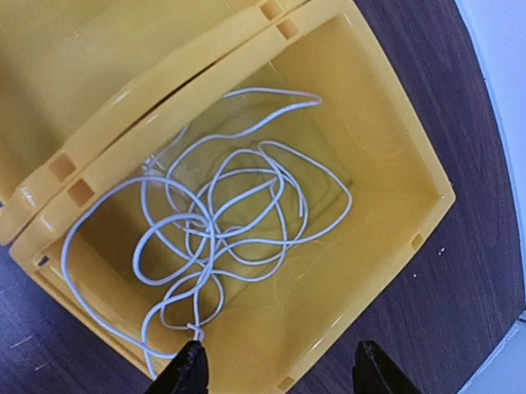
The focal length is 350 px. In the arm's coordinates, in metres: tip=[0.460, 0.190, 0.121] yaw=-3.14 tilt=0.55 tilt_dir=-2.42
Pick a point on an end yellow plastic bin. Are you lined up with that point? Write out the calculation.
End yellow plastic bin: pixel (137, 9)
Going straight down, the gripper lands at: (204, 269)
Offset right in the image ≈ -0.034 m
Offset up in the image ≈ 0.140 m
Image right, in the arm's axes = (cos(yaw), sin(yaw)) = (cos(-3.14), sin(-3.14)) = (-1.000, -0.002)
Image up, in the arm's axes = (-sin(yaw), cos(yaw)) = (0.002, -1.000)
Move = offset right · image right + offset up · image up = -0.034 · (-1.000, -0.002) + 0.140 · (0.002, -1.000) = (0.034, -0.140) m
New position = tip + move = (0.460, 0.190) + (0.034, -0.140) = (0.494, 0.050) m
Length of the move = √(0.034² + (-0.140)²) = 0.144 m
Lined up (within 0.02 m)? 0.144 ≥ 0.02, so no
